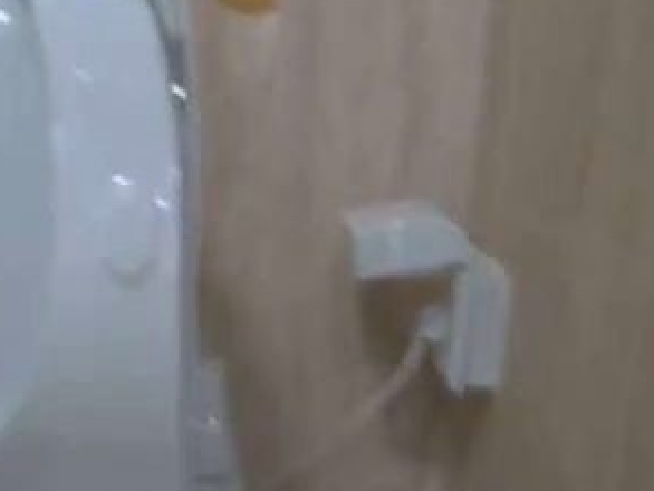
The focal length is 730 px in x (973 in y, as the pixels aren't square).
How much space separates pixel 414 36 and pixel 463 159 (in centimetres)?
10.4

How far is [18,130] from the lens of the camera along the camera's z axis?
467 millimetres

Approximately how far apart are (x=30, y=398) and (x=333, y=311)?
0.371 meters

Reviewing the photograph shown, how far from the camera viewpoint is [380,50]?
728mm

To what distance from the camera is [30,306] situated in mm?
463

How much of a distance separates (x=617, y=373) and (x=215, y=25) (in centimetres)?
43.6

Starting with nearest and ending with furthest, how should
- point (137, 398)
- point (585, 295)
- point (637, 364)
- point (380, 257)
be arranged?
point (137, 398) → point (637, 364) → point (585, 295) → point (380, 257)

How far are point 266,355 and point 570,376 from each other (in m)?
0.291

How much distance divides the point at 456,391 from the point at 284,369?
0.172m

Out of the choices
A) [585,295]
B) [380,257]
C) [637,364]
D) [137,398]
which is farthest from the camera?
[380,257]

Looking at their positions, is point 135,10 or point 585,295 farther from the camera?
point 585,295

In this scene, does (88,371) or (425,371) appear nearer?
(88,371)

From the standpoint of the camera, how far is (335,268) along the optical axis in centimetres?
73.1

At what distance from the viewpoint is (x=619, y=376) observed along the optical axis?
20.75 inches

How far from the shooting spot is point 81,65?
440mm

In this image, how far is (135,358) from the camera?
0.410 m

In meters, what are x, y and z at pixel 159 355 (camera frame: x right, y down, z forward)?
(-0.095, 0.048, 0.409)

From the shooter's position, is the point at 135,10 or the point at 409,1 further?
the point at 409,1

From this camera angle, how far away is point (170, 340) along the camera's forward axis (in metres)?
0.410

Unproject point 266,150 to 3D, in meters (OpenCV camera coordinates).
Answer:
(-0.059, -0.070, 0.721)

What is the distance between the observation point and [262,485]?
728 millimetres

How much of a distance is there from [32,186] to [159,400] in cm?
14.8

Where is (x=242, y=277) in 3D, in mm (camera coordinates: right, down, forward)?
(-84, 25, 722)
